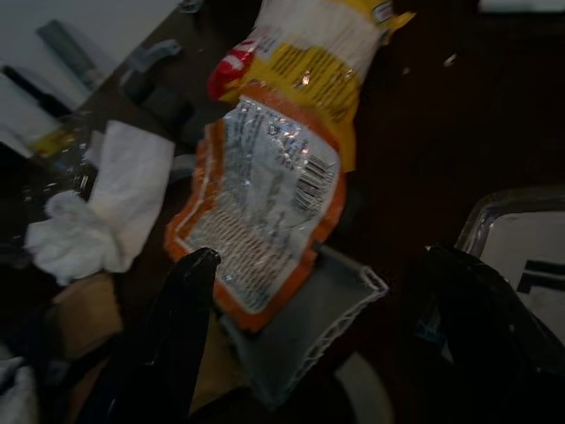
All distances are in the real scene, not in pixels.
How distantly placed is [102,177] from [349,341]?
15.4 cm

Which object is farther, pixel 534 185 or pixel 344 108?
pixel 344 108

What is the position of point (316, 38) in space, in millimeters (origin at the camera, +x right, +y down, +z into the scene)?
(13, -76, 159)

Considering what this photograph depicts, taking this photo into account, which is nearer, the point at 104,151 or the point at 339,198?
the point at 339,198

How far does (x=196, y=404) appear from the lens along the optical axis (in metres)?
0.13

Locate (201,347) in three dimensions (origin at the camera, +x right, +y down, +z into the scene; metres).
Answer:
(-0.022, 0.035, 0.092)

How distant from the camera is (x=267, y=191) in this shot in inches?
5.21

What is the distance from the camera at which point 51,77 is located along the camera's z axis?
0.46m

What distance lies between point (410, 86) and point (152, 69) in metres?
0.25

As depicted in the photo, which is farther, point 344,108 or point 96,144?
point 96,144

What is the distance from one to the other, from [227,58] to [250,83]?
20 mm

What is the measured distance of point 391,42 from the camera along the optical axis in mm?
187

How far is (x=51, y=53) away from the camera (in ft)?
1.45

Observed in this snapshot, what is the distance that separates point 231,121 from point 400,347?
0.315 feet

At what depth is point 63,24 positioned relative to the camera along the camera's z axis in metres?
0.43

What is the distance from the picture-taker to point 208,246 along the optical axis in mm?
156

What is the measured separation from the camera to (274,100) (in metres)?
0.13
